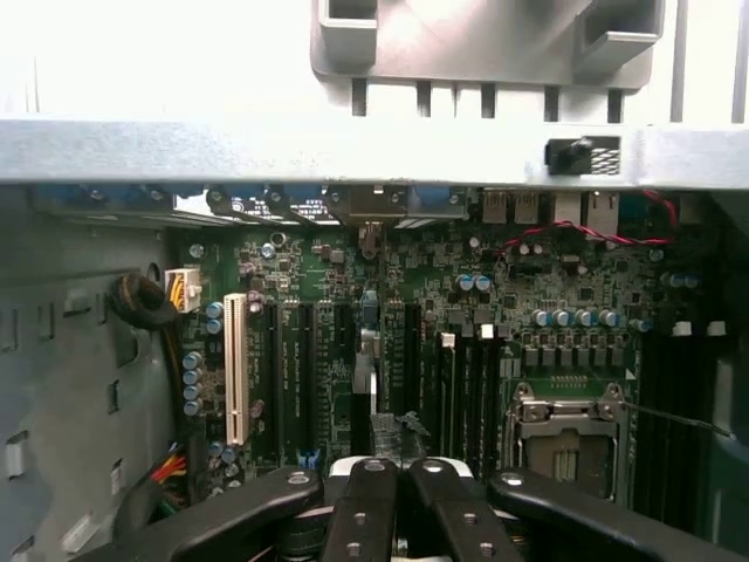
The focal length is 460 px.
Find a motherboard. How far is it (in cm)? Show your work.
Pixel: (493, 328)
Endpoints: (181, 341), (641, 348)
Span in the image = sqrt((641 - 181)**2 + (348 - 341)**2) = 460 px
Actual span ~ 27.5 cm
Depth = focal length * actual span / span in the image = 460 * 27.5 / 460 = 27.5 cm
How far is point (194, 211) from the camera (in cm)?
17.5
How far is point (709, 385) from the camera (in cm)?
27.7
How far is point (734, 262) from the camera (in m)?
0.263
